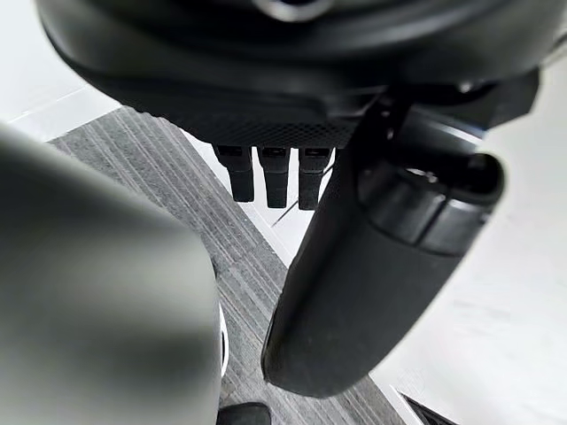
**Tell me how far into the scene point [225, 91] sits, measured from the camera.**
Its depth is about 48 millimeters.

**Pick the farther one: point [333, 385] or point [528, 123].**
Point [528, 123].

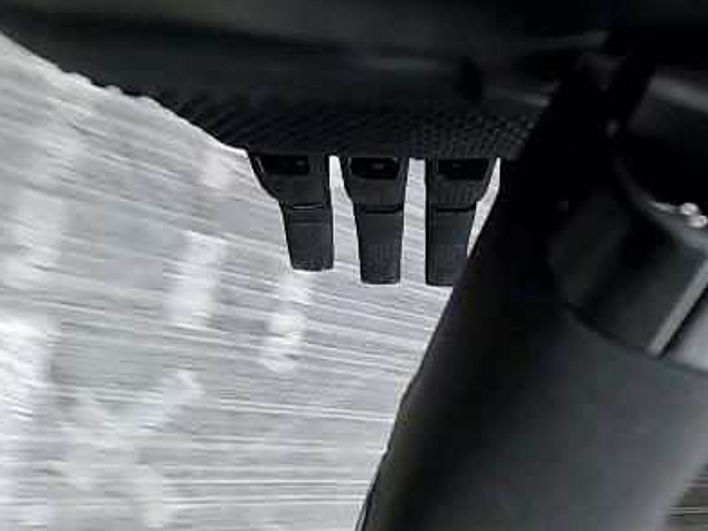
**Tell me how far into the scene point [270, 31] sits, measured from the camera.**
Its depth is about 53 millimeters.

**Pick the farther one: point [386, 515] or point [315, 301].**
Point [315, 301].

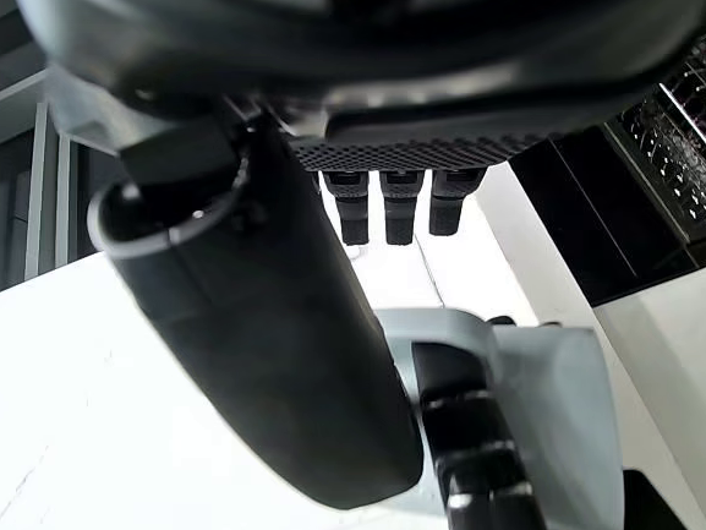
**Tell me how far into the scene point [458, 74] sits, measured from the camera.**
Its depth is about 46 millimeters.

**Pick the farther one: point [702, 278] or point [357, 400].**
Point [702, 278].

